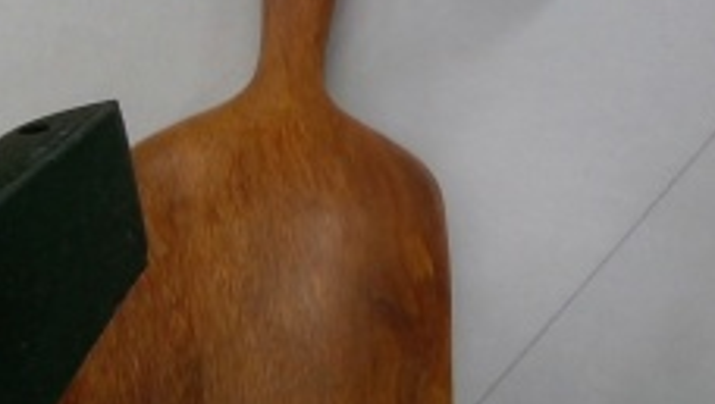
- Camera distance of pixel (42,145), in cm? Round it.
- 8 centimetres.
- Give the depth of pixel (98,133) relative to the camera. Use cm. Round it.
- 8 centimetres.
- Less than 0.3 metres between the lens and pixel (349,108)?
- Yes.
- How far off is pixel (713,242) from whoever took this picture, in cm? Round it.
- 19 centimetres.
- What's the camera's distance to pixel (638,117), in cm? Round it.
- 20 centimetres.
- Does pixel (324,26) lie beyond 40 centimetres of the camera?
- No.
